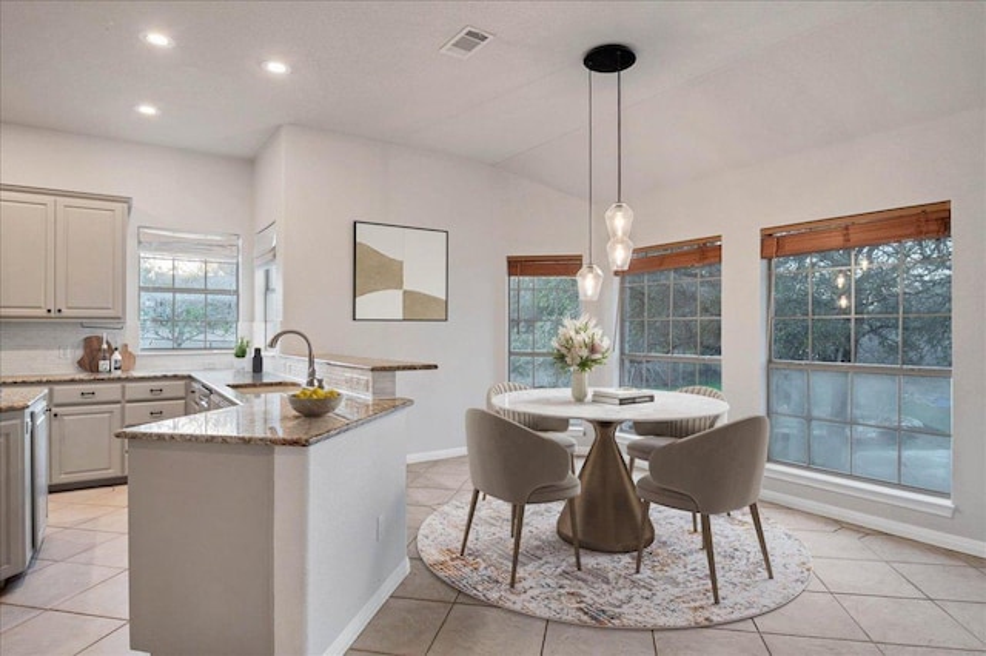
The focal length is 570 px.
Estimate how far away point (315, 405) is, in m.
2.28
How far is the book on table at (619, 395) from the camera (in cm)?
334.8
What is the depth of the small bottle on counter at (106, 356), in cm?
471.1
